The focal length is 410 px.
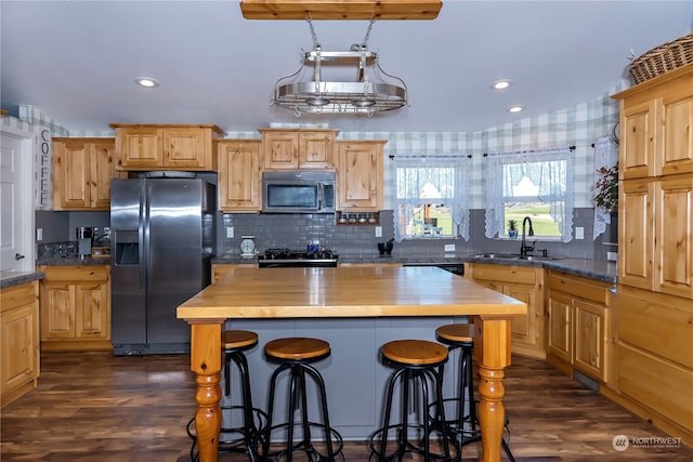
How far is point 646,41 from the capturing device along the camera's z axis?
256 centimetres

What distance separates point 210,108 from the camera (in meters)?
3.80

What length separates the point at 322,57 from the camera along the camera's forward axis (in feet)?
6.59

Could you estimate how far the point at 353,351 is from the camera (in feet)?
7.59

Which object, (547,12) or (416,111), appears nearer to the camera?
(547,12)

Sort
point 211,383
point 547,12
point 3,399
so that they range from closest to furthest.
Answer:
point 211,383 < point 547,12 < point 3,399

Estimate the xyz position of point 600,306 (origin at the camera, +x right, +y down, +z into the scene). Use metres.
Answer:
(1.78, 0.53, 2.87)

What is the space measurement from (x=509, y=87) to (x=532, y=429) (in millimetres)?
2498

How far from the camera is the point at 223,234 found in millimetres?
4648

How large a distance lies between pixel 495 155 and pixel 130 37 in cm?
360

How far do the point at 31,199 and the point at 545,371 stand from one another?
189 inches

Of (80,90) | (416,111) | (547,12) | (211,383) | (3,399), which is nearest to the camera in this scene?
(211,383)

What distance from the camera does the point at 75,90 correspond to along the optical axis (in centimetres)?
331

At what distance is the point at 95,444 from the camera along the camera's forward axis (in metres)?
2.31

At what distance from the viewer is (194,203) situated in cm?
389

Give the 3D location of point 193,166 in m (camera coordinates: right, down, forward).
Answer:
(-1.56, -0.66, 4.15)

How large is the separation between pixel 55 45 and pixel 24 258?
2233mm

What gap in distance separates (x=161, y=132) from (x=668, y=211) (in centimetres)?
421

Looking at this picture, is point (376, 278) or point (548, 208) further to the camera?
point (548, 208)

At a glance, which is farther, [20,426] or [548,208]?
[548,208]

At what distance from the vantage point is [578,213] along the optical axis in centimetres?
396

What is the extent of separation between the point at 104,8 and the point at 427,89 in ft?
7.48

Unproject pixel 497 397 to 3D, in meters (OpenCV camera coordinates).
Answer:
(0.66, 0.72, 1.78)
